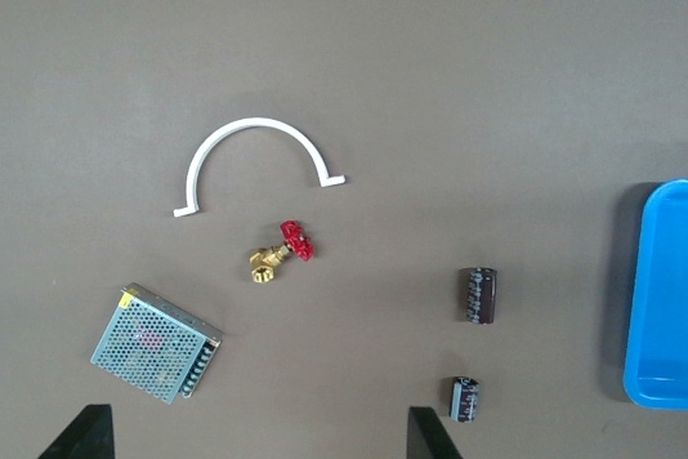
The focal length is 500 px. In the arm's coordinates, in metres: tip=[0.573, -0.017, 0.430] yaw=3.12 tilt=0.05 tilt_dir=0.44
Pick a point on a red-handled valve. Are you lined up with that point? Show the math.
Red-handled valve: pixel (280, 254)
Where the gripper would land: (301, 256)
Offset right in the image ~ -0.023 m
Offset up in the image ~ 0.006 m
Image right, in the arm's axes = (cos(yaw), sin(yaw)) = (cos(3.12), sin(3.12)) = (-1.000, 0.022)
Image up, in the arm's axes = (-sin(yaw), cos(yaw)) = (-0.022, -1.000)
Move = offset right * image right + offset up * image up = -0.023 * (-1.000, 0.022) + 0.006 * (-0.022, -1.000) = (0.023, -0.007) m
Goal = tip + move = (0.573, -0.017) + (0.023, -0.007) = (0.596, -0.024) m
Distance to move = sqrt(0.023**2 + (-0.007)**2) = 0.024 m
Lined up (within 0.02 m)? 0.024 >= 0.02, so no
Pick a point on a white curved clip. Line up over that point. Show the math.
White curved clip: pixel (253, 124)
Where the gripper would land: (301, 256)
Offset right in the image ~ -0.051 m
Offset up in the image ~ 0.153 m
Image right, in the arm's axes = (cos(yaw), sin(yaw)) = (cos(3.12), sin(3.12)) = (-1.000, 0.022)
Image up, in the arm's axes = (-sin(yaw), cos(yaw)) = (-0.022, -1.000)
Move = offset right * image right + offset up * image up = -0.051 * (-1.000, 0.022) + 0.153 * (-0.022, -1.000) = (0.048, -0.154) m
Goal = tip + move = (0.573, -0.017) + (0.048, -0.154) = (0.621, -0.171) m
Distance to move = sqrt(0.048**2 + (-0.154)**2) = 0.161 m
Lined up before moving (within 0.02 m)? 0.161 >= 0.02, so no
